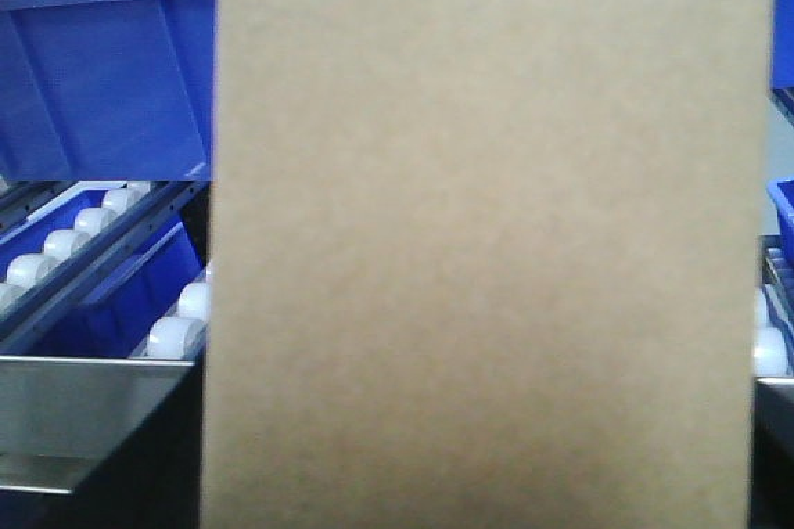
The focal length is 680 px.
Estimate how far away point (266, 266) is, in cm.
7.4
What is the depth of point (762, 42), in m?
0.070
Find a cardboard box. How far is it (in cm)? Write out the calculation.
Position in the image: (485, 212)
Edge pixels: (212, 202), (758, 217)
Span in pixels = sqrt((758 - 212)^2 + (217 - 202)^2) = 546 px
Actual span: about 5.7 cm
Distance from the camera = focal length * actual span / span in pixels = 680 * 5.7 / 546 = 7.1 cm
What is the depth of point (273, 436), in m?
0.074
